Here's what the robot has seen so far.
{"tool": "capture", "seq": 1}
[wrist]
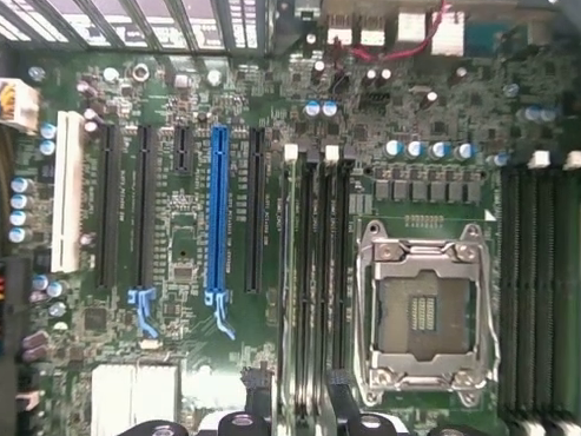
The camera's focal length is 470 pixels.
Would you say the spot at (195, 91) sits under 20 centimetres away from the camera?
nope
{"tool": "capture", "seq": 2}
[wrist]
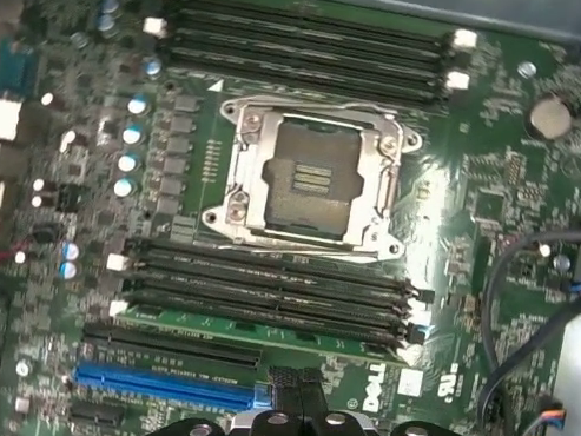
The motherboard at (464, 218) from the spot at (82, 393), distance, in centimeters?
My estimate is 22.1 centimetres.
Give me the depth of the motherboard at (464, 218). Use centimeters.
Somewhere near 24.5 centimetres.
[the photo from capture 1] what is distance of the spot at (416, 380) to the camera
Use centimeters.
Somewhere near 26.4 centimetres.
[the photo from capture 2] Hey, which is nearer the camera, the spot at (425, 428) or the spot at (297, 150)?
The nearer one is the spot at (425, 428).
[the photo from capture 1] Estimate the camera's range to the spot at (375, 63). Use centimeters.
Its depth is about 27.1 centimetres.
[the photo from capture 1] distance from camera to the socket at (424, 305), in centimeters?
Close to 26.7 centimetres.
